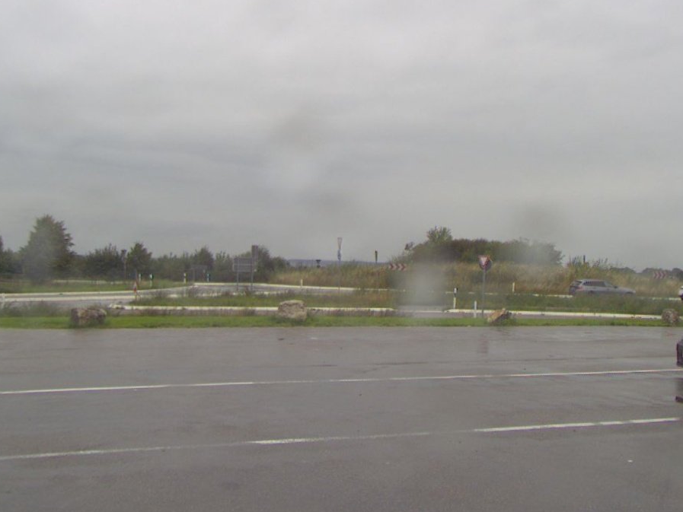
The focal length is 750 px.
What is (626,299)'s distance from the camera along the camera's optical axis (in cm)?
4119

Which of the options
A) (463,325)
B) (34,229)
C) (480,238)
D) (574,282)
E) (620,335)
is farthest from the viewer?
(480,238)

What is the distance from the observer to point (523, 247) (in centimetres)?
7689

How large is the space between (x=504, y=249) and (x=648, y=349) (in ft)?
196

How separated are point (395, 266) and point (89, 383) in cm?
5234

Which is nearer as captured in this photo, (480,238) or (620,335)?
(620,335)

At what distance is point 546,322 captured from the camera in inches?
818

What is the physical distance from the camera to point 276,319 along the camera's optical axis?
19.3 metres

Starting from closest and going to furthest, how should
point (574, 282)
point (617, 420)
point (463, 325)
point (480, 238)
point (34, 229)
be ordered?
point (617, 420) < point (463, 325) < point (574, 282) < point (34, 229) < point (480, 238)

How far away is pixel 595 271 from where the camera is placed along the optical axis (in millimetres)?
63405

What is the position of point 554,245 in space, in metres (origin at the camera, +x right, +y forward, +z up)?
(21.81, 77.87, 0.99)

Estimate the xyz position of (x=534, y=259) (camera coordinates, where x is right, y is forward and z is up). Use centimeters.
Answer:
(1769, 6990, -35)

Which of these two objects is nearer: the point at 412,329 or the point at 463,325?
the point at 412,329

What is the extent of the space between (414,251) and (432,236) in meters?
2.65

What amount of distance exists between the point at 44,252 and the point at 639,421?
2244 inches

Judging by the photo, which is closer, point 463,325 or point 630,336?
point 630,336

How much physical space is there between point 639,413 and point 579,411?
630 mm

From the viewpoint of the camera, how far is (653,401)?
9019 mm

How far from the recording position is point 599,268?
63.2m

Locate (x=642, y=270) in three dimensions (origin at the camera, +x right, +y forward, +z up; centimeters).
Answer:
(2473, 6275, -118)

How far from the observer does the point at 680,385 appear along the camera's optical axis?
1029cm

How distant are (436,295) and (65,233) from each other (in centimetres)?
3178

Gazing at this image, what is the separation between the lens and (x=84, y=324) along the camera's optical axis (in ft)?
57.2
